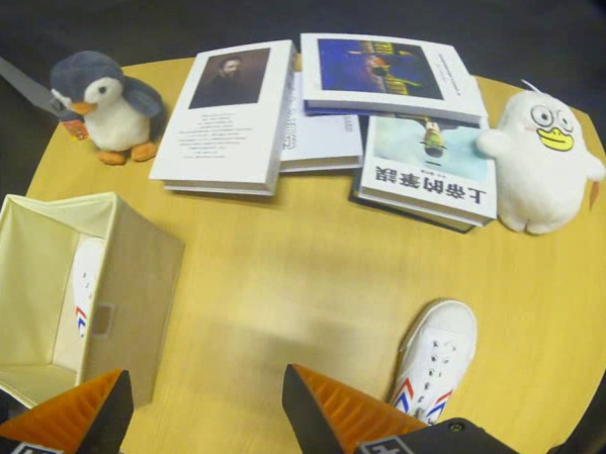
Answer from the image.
1. the depth at the spot at pixel (191, 229)? Reply in plain English.
Looking through the camera, the spot at pixel (191, 229) is about 43.9 centimeters away.
2. Tell me how far it is between the spot at pixel (273, 176) and the spot at pixel (149, 34). Reply in plain English.
From the spot at pixel (273, 176) to the spot at pixel (149, 34) it is 53.1 centimeters.
3. Where along the depth axis is the spot at pixel (253, 272), counting from the camera? Reply in plain English.
The spot at pixel (253, 272) is at a depth of 41.3 centimeters.
4. At what distance from the camera does the spot at pixel (68, 164) appear? Reply in plain English.
Seen from the camera, the spot at pixel (68, 164) lies at a depth of 50.7 centimeters.
